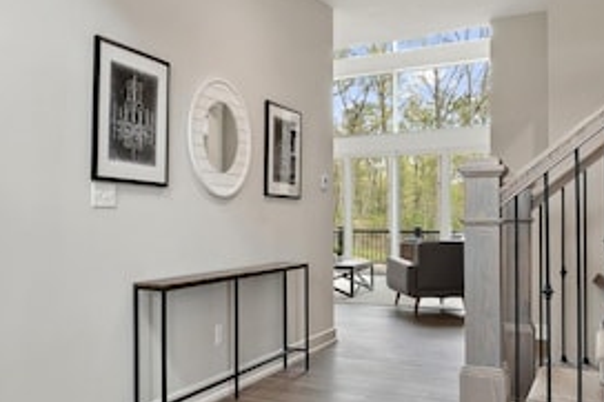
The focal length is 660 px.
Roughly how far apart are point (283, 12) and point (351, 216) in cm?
458

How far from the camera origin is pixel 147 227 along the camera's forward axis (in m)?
3.45

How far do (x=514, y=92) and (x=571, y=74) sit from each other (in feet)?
7.30

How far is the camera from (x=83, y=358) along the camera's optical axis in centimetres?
297

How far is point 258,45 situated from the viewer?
185 inches

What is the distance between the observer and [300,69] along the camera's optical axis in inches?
212

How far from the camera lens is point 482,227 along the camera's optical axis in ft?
8.57

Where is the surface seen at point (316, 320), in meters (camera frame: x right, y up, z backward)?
(0.09, -1.02, -5.62)

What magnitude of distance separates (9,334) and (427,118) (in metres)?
6.95

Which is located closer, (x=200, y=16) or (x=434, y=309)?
(x=200, y=16)

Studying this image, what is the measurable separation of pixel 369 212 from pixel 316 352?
3.99 m

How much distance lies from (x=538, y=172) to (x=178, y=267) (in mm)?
1988

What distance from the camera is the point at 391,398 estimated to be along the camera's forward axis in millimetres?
4179

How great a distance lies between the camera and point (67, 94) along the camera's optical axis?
9.53ft

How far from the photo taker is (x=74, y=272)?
293cm

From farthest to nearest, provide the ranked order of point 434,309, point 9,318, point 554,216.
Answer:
1. point 434,309
2. point 554,216
3. point 9,318

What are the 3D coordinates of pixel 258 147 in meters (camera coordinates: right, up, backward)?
(-0.33, 0.38, -4.69)

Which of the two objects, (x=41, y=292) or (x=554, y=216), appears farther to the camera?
(x=554, y=216)

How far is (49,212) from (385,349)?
11.8 ft

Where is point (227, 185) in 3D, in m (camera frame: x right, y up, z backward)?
(-0.50, 0.10, -4.21)

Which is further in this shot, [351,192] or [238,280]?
[351,192]

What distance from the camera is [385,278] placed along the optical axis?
8869 mm

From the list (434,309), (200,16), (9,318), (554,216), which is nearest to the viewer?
(9,318)
